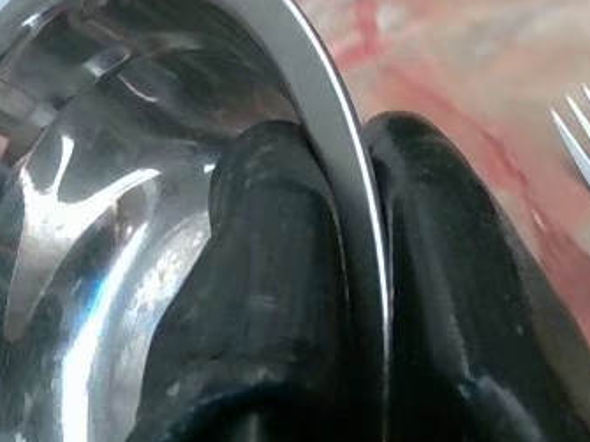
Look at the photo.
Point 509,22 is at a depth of 31.1 cm.
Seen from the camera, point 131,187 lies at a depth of 16.8 cm.
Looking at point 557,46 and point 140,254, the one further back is point 557,46.
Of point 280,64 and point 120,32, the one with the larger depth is point 120,32.
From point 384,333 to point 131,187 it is 11.3 cm.
